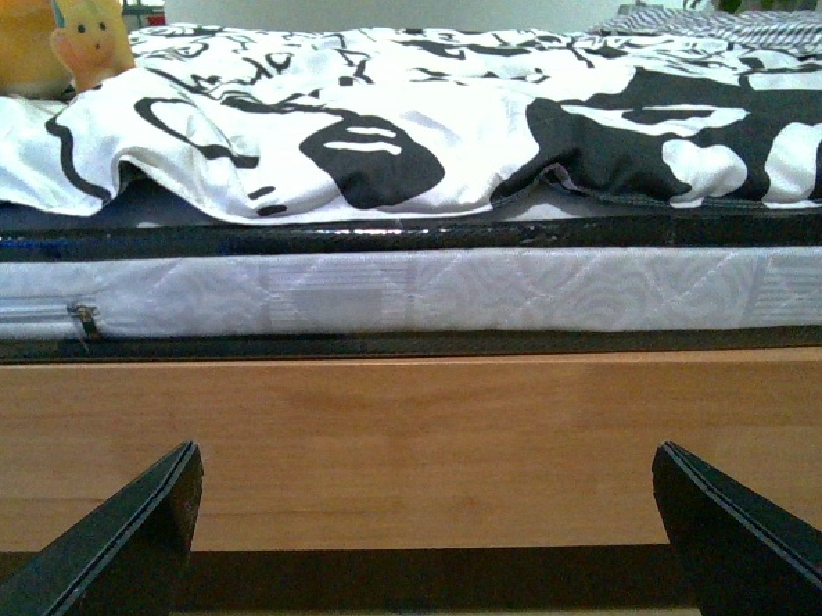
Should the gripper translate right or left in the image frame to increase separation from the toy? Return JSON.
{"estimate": "right"}
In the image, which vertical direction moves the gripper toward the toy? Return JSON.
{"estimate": "up"}
